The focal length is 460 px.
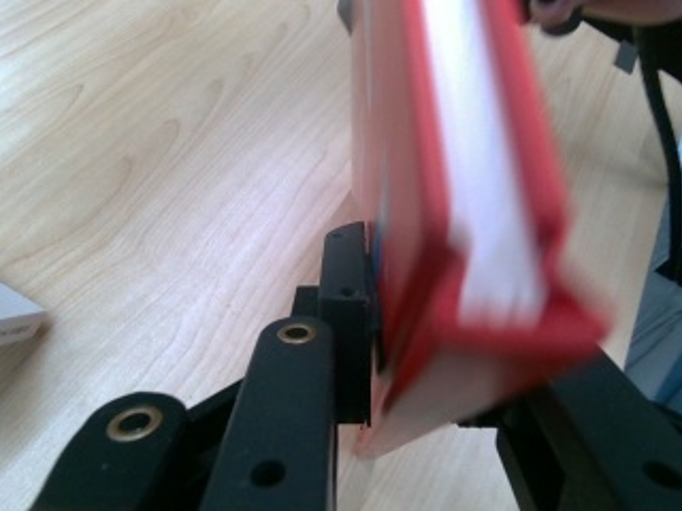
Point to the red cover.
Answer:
(414, 184)

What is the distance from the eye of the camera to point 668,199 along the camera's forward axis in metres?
0.401

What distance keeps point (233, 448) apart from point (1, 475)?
0.229 metres

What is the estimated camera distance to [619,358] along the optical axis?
0.315m

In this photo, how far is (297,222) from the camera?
0.304m

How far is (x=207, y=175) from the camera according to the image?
30.3cm

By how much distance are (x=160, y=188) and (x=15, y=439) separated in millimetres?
154

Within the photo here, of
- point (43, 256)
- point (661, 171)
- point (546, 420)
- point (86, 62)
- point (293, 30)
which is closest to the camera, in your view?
point (546, 420)

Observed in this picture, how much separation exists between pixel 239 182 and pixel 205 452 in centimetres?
25.7

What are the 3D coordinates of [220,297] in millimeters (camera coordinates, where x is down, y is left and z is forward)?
(24, 70, 271)

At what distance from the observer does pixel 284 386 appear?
0.062 m

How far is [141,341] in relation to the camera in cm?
25.0

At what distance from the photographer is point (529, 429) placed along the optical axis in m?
0.070

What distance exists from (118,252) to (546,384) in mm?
259

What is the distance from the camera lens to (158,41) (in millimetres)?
341

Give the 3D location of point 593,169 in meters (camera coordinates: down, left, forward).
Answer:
(-0.074, -0.217, 0.391)

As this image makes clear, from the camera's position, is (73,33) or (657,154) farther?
(657,154)

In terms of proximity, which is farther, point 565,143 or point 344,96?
point 565,143
